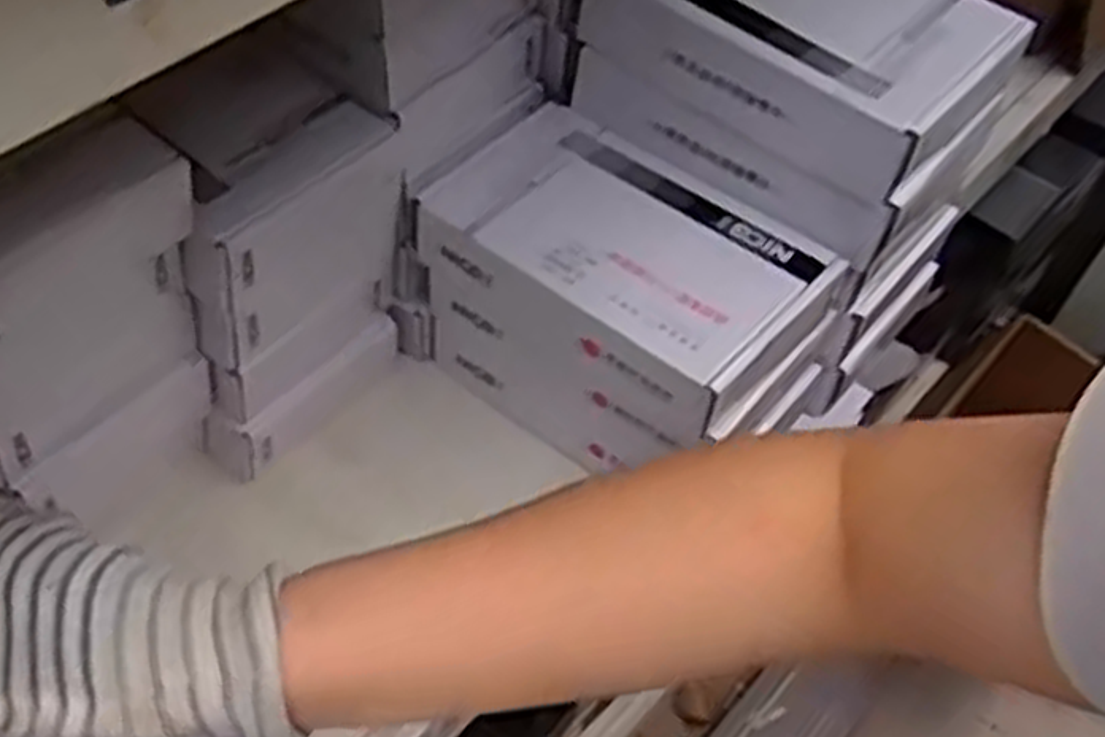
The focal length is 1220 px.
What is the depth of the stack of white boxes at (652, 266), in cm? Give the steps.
Endpoints: (410, 206), (766, 408)
Physical size: about 23.5 cm
Size in the image = sqrt((766 - 410)^2 + (408 - 206)^2) = 409 px
Depth = focal length * physical size / size in the image = 1220 * 23.5 / 409 = 70.1 cm
